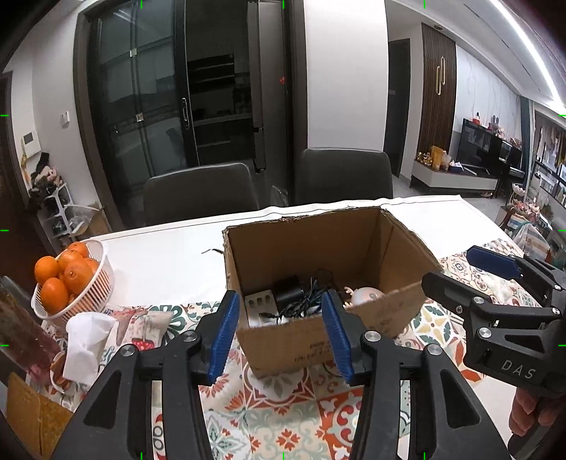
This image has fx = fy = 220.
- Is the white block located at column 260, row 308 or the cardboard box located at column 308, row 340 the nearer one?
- the cardboard box
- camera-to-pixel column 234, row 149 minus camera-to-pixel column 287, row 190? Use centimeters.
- 126 centimeters
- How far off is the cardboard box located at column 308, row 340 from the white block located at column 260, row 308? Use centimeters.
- 14 centimeters
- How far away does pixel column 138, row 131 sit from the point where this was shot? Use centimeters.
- 110 centimeters
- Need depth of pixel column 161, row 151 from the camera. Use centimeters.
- 124 centimeters
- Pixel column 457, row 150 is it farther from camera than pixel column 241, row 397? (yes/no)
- yes
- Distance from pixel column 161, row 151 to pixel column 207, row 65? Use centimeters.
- 216 centimeters
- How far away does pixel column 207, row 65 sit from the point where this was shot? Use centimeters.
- 223 centimeters
